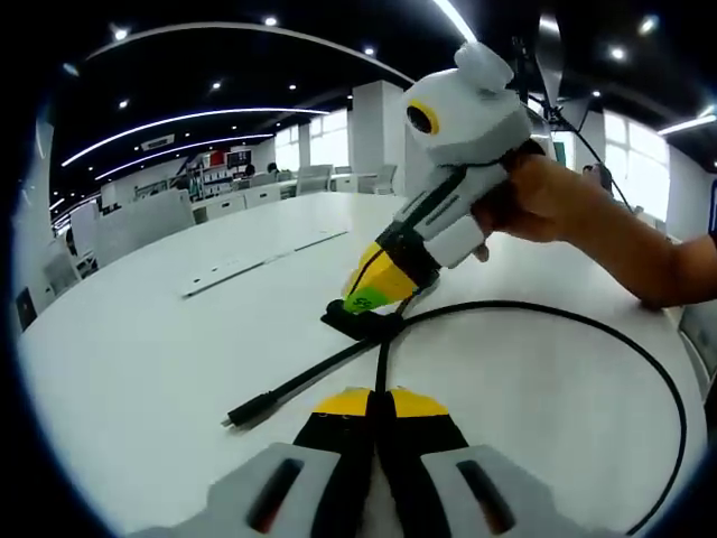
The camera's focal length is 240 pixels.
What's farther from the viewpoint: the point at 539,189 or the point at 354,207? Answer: The point at 354,207.
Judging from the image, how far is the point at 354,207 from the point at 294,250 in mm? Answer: 339 mm.
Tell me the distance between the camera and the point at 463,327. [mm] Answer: 179 mm.
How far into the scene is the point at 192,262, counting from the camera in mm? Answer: 330 mm.
